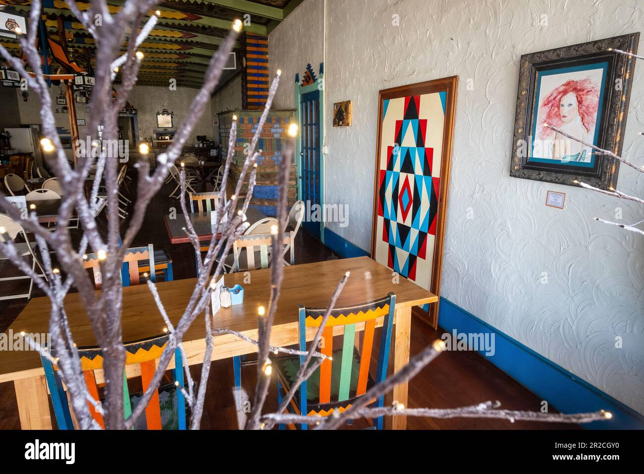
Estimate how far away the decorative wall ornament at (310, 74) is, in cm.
588.3
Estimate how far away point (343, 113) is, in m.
4.914
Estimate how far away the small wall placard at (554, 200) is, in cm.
233.6
